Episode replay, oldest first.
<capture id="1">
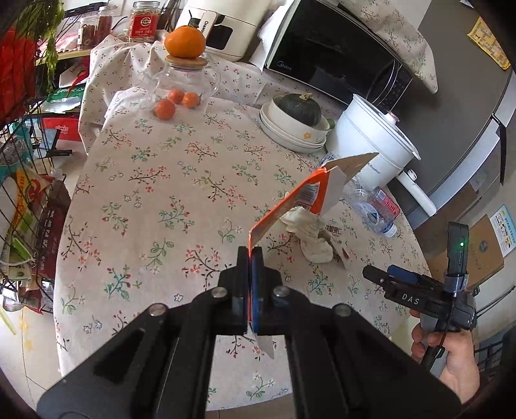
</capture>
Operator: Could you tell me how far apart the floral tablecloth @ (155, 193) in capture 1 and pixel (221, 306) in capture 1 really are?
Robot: roughly 21.3 cm
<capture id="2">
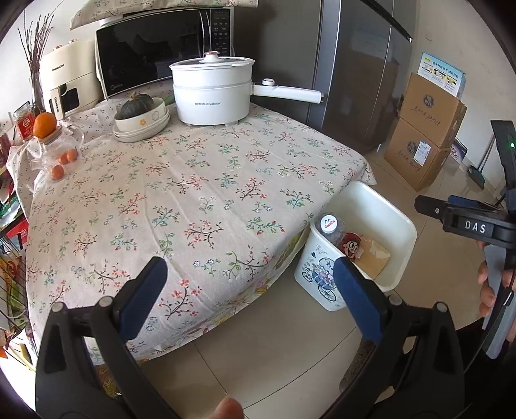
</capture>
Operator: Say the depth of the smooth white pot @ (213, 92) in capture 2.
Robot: Its depth is about 41.9 cm.
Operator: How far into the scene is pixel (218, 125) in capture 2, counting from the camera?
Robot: I'd estimate 50.9 cm.
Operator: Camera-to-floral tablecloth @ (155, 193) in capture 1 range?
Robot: About 24.5 cm.
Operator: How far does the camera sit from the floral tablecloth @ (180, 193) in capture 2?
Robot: Maybe 33.1 cm.
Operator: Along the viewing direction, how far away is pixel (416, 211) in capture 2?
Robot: Roughly 72.8 cm.
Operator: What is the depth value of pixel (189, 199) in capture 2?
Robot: Roughly 32.1 cm from the viewpoint.
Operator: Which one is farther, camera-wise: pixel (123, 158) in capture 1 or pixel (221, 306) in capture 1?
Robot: Probably pixel (123, 158) in capture 1.
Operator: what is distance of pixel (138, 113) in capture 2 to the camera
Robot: Close to 41.4 cm.
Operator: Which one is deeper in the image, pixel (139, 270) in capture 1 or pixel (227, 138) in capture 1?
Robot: Pixel (227, 138) in capture 1, it's more distant.
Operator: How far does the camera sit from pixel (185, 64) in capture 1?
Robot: 27.7 cm.
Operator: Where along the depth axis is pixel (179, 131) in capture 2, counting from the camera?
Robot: Pixel (179, 131) in capture 2 sits about 47.7 cm away.
